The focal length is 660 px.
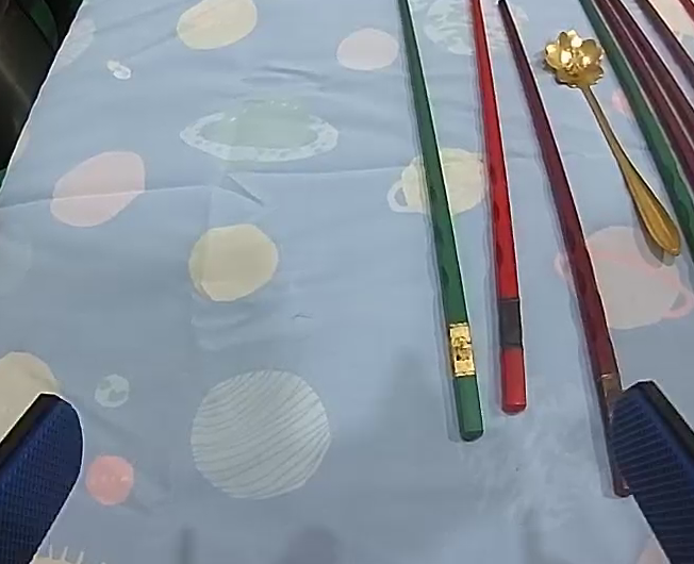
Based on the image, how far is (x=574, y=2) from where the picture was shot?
0.296m

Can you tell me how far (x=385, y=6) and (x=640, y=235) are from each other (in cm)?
17.6

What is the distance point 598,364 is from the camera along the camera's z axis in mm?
205

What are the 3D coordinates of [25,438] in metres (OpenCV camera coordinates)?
(-0.050, 0.026, 0.092)

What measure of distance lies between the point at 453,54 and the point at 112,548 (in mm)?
253

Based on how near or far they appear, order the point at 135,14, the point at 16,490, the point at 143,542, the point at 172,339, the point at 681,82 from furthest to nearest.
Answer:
the point at 135,14 > the point at 681,82 > the point at 172,339 > the point at 143,542 > the point at 16,490

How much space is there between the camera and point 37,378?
0.240 meters

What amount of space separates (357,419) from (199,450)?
55mm

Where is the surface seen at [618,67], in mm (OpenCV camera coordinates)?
(124, -95, 268)

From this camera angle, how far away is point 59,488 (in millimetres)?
102

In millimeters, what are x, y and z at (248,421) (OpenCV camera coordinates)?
(-33, 48, 220)

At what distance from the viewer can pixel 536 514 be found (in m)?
0.190

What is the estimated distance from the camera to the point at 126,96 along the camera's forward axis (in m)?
0.313

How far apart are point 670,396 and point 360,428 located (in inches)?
4.11

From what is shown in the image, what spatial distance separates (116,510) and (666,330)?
201mm

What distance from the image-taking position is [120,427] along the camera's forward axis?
22.5 centimetres

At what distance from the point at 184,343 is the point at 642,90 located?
0.725ft

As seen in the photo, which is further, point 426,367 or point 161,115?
point 161,115

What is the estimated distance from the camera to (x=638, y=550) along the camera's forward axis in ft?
0.581

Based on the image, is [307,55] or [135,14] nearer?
[307,55]

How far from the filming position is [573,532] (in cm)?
18.5

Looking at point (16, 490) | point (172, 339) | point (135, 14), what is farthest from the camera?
point (135, 14)

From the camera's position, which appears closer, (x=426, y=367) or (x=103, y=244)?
(x=426, y=367)
